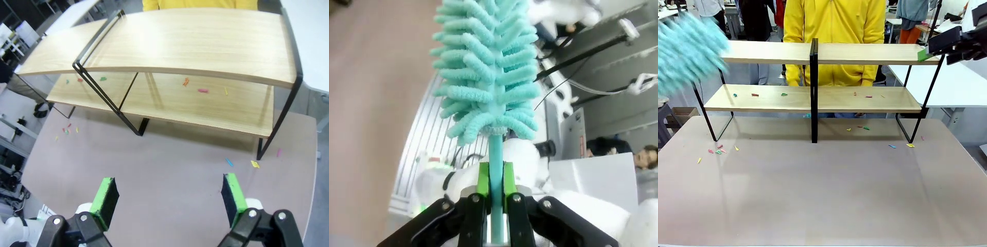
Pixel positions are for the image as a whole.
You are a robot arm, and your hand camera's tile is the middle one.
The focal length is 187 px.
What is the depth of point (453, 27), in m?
0.101
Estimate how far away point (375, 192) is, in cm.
36.4
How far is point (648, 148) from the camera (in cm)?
121.7
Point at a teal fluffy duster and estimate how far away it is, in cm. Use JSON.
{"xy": [485, 67], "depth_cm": 10.0}
